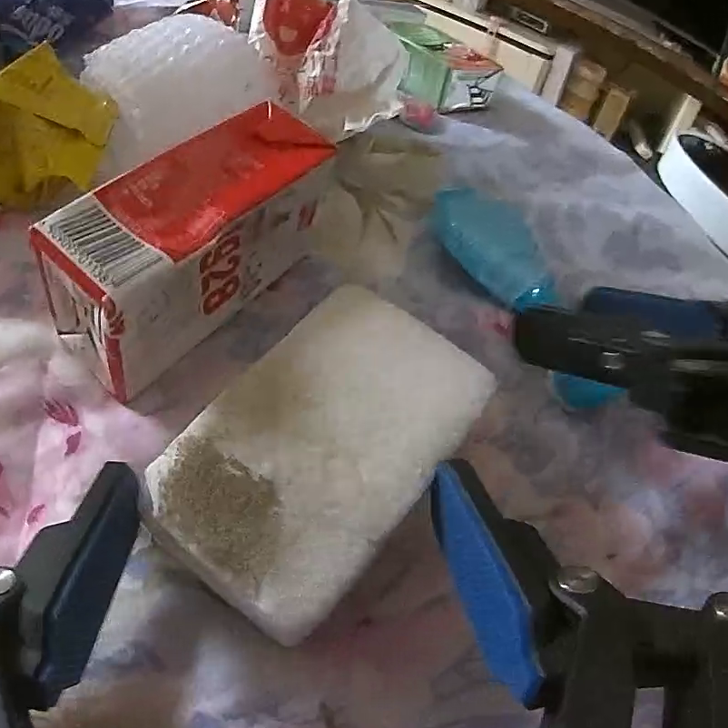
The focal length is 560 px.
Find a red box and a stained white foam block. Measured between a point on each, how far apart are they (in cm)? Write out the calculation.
Red box: at (159, 256), depth ≈ 12.8 cm
Stained white foam block: at (280, 493), depth ≈ 11.2 cm
Difference across the image ≈ 5.8 cm
Depth difference = 12.8 - 11.2 = 1.6 cm
Total distance = sqrt(difference across the image^2 + depth difference^2) = sqrt(5.8^2 + 1.6^2) = 6.0 cm
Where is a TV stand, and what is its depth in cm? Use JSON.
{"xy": [607, 34], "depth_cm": 107.0}
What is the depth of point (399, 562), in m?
0.13
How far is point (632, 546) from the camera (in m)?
0.13
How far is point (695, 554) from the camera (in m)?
0.13
